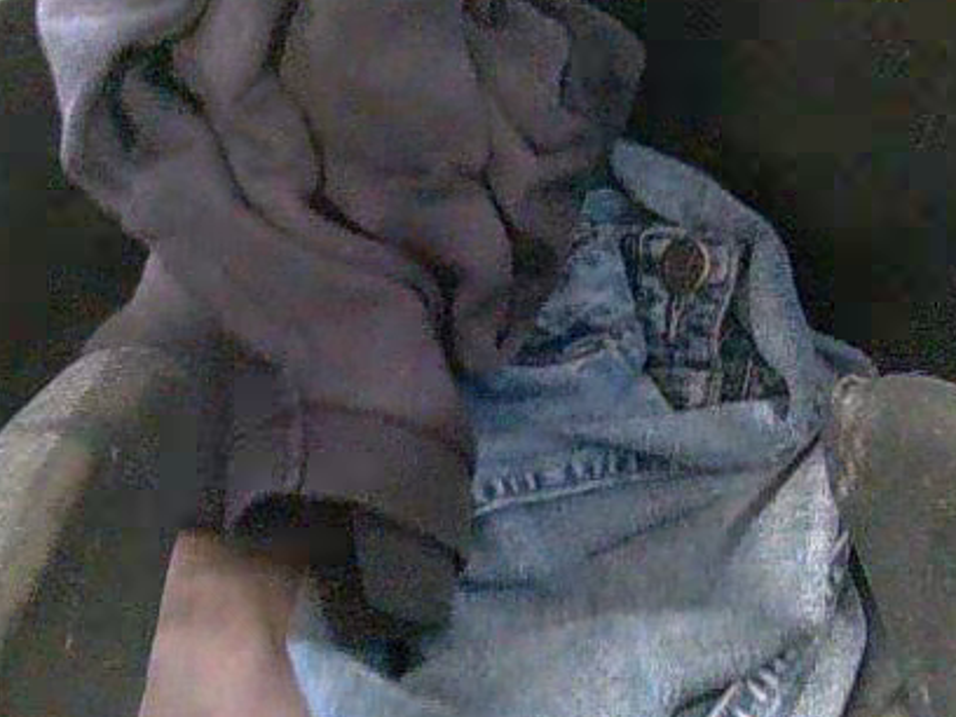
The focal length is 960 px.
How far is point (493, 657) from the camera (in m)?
0.272
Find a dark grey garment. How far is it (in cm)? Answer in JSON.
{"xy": [340, 97], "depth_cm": 25.2}
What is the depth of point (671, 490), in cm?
30.8
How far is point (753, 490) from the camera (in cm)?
30.1
